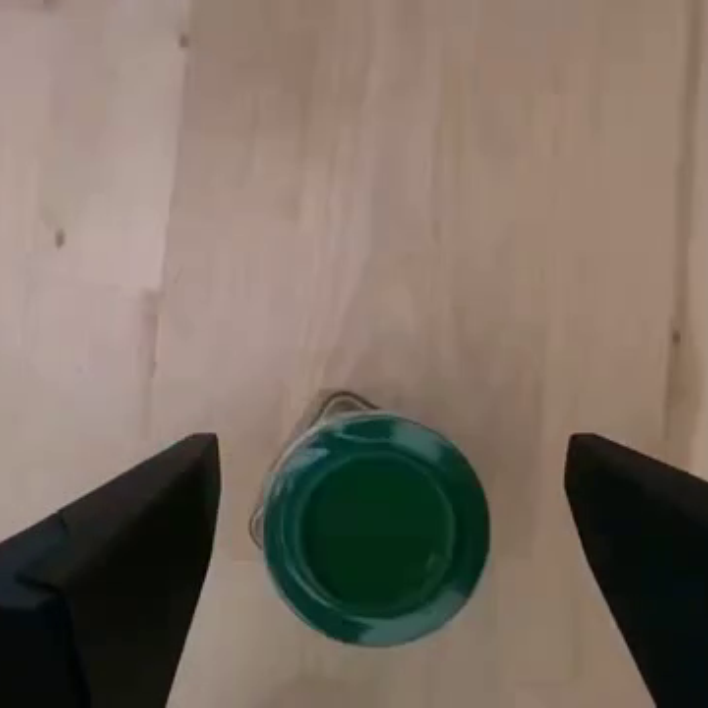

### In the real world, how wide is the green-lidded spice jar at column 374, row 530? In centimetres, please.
4.5 cm

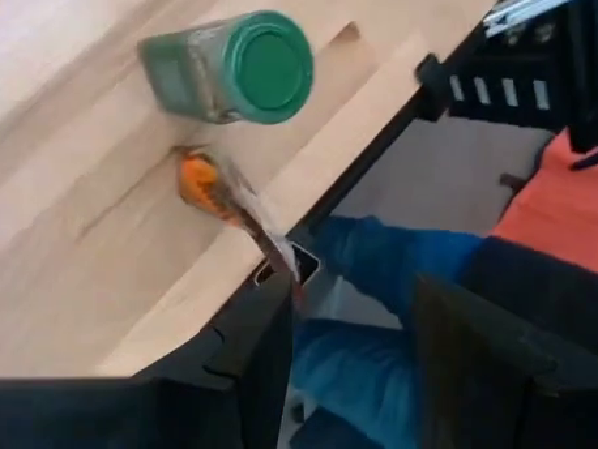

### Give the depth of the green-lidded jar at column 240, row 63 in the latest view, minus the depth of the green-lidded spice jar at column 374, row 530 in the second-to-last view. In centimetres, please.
4.6 cm

